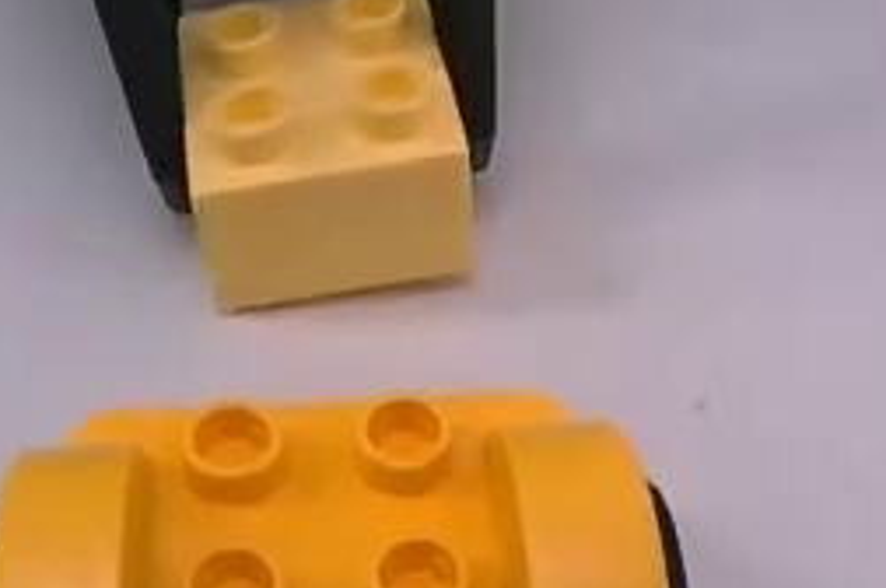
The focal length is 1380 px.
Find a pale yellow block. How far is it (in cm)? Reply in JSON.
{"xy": [334, 232], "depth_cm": 16.2}
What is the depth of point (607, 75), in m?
0.201
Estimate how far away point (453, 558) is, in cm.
12.0
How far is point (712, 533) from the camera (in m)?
0.152
